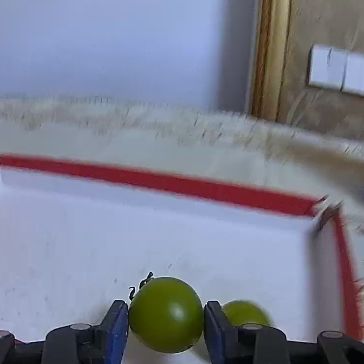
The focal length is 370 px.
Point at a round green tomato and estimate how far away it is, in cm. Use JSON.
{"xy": [166, 314], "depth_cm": 13.1}
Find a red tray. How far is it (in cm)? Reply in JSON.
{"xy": [169, 185], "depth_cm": 30.3}
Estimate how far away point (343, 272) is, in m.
0.213
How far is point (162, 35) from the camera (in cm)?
83.2
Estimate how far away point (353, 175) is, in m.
0.425
